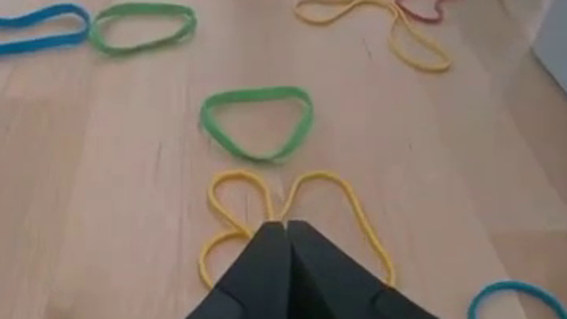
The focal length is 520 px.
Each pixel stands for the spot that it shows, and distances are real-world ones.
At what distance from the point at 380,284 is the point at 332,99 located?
0.227m

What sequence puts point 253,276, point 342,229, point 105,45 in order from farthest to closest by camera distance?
point 105,45 → point 342,229 → point 253,276

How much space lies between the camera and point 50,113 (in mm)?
249

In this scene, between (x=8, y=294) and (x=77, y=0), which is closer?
(x=8, y=294)

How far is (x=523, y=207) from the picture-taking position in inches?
10.31

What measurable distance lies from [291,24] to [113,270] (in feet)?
0.701

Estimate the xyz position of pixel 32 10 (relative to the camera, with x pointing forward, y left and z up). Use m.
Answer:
(0.310, 0.157, 0.094)

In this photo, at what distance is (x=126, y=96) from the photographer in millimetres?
268

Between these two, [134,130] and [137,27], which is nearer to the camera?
[134,130]

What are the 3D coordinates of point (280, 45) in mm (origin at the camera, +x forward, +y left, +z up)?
(327, 3, 72)

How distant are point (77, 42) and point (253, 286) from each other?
0.264m

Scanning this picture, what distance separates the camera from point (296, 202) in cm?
23.7

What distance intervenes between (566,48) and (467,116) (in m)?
0.081

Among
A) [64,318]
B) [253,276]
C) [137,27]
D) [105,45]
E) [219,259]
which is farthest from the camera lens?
[137,27]

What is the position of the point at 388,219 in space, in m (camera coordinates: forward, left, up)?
(0.240, -0.047, -0.028)

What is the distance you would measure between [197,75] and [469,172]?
6.09 inches

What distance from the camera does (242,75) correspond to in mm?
299

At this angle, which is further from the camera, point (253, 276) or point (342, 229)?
point (342, 229)

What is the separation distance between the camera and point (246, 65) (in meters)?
0.306

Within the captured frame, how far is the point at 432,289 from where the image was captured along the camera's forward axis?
217mm

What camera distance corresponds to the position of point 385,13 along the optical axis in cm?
37.9

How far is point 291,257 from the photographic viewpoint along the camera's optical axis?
0.280ft

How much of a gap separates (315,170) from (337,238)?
4.1 cm
